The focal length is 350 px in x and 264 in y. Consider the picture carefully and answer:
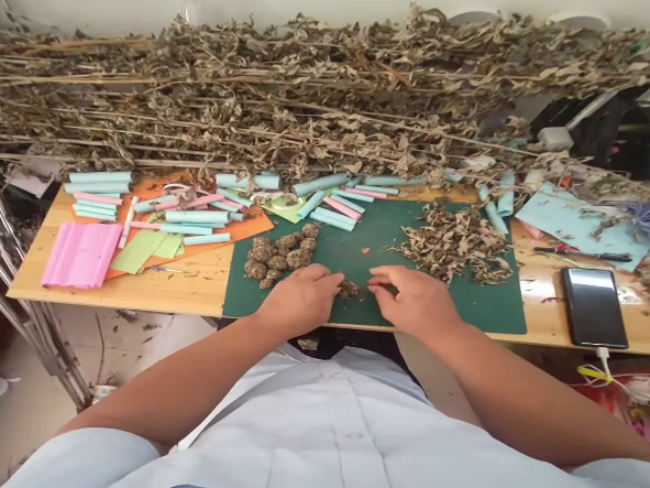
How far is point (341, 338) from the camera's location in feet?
2.15

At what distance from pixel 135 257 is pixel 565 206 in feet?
2.21

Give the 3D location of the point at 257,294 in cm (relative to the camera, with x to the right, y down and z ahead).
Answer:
(-10.2, 9.9, 51.0)

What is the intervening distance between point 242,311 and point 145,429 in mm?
240

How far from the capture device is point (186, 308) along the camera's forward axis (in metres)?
0.48

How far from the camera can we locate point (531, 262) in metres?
0.61

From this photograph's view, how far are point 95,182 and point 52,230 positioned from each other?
128 mm

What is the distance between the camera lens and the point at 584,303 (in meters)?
0.56

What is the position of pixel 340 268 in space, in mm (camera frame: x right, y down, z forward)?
(22, 51, 546)

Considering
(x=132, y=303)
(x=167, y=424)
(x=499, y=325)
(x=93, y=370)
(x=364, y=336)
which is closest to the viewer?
(x=167, y=424)

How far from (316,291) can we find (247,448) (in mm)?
258

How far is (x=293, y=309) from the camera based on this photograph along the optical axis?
1.394 feet

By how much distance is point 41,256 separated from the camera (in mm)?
514

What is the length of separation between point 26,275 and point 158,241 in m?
0.22

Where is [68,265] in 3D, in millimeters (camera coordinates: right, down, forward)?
(-385, 38, 483)

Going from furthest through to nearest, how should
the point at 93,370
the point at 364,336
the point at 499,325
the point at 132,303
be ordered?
1. the point at 93,370
2. the point at 364,336
3. the point at 499,325
4. the point at 132,303

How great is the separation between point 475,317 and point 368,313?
16.2cm

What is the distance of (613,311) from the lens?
22.17 inches

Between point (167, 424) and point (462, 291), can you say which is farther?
point (462, 291)

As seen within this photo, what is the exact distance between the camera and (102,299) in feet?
1.57

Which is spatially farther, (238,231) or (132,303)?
(238,231)

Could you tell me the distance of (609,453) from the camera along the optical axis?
31.1cm
